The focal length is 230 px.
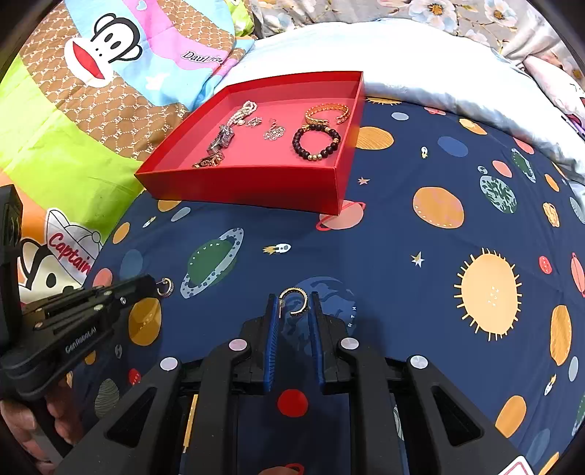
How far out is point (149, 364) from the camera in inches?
5.65

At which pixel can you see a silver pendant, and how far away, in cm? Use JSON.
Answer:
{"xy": [274, 133], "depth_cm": 26.6}

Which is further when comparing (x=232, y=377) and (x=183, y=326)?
(x=183, y=326)

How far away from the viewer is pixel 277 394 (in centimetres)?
12.1

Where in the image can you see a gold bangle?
(327, 111)

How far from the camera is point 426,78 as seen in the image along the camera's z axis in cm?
24.3

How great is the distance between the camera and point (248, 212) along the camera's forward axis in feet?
0.658

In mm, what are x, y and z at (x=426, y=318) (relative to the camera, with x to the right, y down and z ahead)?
(87, 47, 125)

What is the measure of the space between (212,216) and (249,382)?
0.173 m

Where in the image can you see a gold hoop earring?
[294,301]

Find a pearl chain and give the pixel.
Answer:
(245, 110)

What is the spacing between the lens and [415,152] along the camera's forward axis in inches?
8.02

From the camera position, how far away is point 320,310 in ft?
0.335

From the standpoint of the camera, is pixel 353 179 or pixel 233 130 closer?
pixel 353 179

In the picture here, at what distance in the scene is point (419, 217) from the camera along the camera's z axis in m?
0.162

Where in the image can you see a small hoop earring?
(166,287)

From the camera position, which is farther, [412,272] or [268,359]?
[412,272]

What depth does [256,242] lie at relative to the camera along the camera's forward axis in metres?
0.182

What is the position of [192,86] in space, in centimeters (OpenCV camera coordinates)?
(-18.9, -29.7, 31.4)

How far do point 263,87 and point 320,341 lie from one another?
1.254 feet

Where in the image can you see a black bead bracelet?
(316,143)

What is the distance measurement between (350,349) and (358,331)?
0.065 meters

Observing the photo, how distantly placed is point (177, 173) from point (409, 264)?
0.214 meters
